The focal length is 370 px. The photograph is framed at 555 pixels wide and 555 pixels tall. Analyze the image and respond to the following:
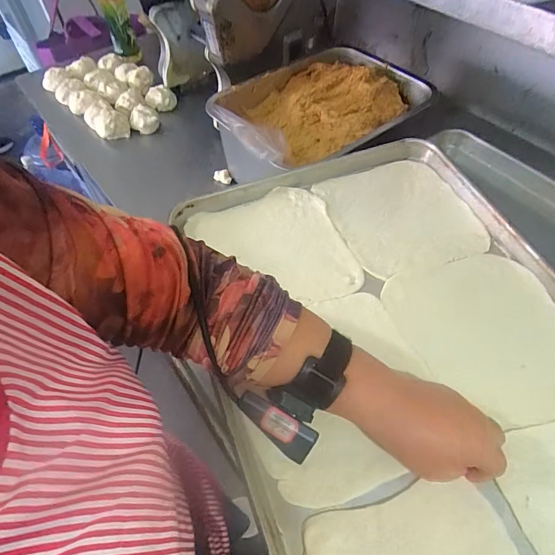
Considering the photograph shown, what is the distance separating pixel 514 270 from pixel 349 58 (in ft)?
1.798

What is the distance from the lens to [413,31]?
942 mm

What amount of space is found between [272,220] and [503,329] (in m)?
0.311

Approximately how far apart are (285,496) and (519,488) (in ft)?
0.691

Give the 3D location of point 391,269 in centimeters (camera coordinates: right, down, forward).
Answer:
(14.2, -0.9, 47.0)

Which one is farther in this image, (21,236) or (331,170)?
(331,170)

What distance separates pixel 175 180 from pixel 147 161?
8.8cm

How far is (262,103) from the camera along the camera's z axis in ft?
2.349

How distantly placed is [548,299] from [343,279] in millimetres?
238

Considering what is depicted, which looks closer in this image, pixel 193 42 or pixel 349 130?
pixel 349 130

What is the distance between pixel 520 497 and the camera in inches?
13.10

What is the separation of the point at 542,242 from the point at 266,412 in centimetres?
55.9

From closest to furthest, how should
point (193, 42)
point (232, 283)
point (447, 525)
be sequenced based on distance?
point (232, 283) < point (447, 525) < point (193, 42)

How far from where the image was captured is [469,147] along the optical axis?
2.184 ft

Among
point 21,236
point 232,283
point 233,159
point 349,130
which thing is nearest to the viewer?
point 21,236

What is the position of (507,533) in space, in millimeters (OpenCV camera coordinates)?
(196, 218, 316)

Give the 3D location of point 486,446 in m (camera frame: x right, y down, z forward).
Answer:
(0.166, 0.134, 0.297)

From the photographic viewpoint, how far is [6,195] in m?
0.191

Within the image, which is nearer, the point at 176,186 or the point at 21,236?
the point at 21,236

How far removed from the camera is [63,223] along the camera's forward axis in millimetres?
211

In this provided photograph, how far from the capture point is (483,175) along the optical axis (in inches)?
25.82

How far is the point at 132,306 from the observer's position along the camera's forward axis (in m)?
0.252

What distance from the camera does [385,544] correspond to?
31.1cm
